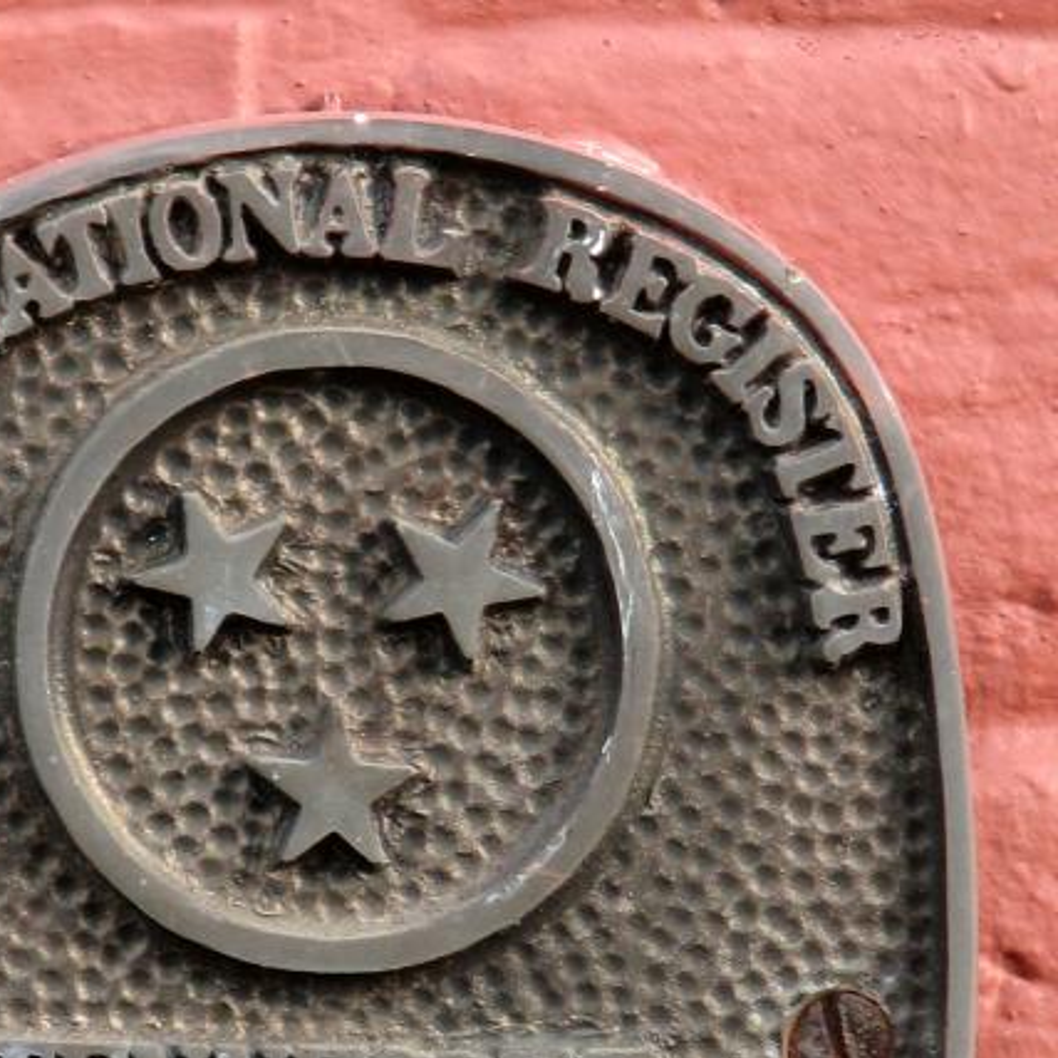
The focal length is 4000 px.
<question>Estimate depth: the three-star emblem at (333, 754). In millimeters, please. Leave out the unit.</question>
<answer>389</answer>
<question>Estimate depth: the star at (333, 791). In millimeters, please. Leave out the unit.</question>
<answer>389</answer>
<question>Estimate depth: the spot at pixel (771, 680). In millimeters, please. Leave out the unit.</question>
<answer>390</answer>
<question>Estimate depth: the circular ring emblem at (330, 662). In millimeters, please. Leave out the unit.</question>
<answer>390</answer>
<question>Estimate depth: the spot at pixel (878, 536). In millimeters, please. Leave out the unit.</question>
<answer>388</answer>
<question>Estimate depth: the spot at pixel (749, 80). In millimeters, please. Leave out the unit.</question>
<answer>396</answer>
